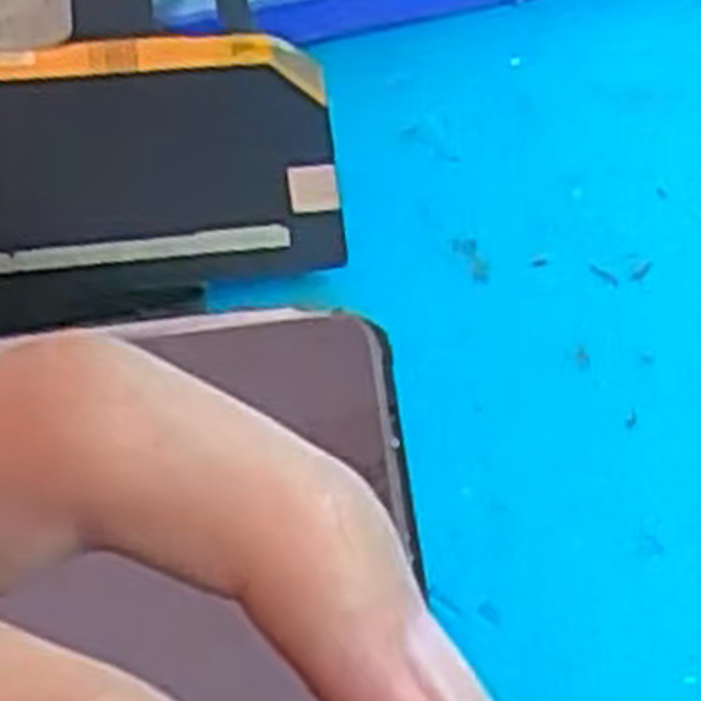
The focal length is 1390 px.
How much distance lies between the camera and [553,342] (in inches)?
6.79

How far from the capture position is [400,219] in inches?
7.33

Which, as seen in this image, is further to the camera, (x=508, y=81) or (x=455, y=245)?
(x=508, y=81)

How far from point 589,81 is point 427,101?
25mm

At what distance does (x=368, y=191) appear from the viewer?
19.0 centimetres

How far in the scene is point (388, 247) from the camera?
0.183 meters

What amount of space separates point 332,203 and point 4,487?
7.8 cm

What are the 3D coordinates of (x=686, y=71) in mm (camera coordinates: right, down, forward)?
(51, -42, 206)

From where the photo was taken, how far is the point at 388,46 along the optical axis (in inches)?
8.45

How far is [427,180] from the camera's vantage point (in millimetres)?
193

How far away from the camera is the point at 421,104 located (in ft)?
0.670

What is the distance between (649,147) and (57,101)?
0.082 m

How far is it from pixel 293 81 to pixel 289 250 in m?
0.024

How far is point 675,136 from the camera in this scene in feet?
0.639

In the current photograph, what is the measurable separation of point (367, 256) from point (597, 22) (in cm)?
6.5

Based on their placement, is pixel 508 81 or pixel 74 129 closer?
pixel 74 129

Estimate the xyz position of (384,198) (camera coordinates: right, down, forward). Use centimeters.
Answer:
(0.5, -2.1, 19.0)

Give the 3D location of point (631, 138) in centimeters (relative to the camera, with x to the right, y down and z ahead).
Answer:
(4.1, -3.1, 19.7)

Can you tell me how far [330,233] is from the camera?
18.1cm

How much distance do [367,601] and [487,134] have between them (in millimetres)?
104
